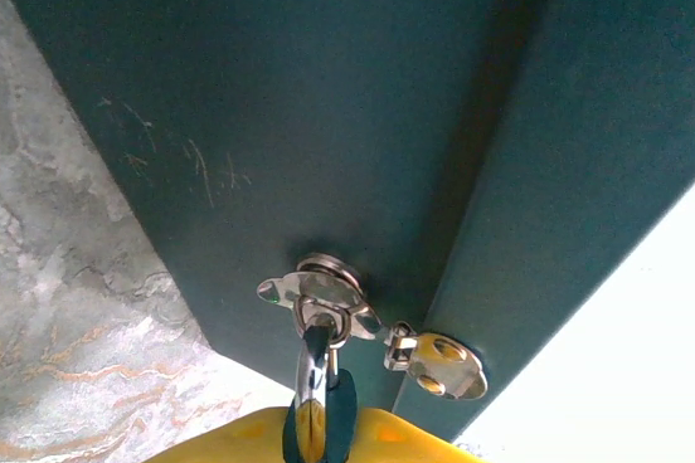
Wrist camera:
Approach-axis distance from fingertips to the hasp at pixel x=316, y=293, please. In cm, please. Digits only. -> 1.0
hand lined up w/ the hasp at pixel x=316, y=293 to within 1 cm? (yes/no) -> no
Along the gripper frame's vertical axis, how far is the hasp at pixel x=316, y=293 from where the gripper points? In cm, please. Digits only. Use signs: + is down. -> -2.6
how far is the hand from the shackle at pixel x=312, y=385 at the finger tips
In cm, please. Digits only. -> 1.7
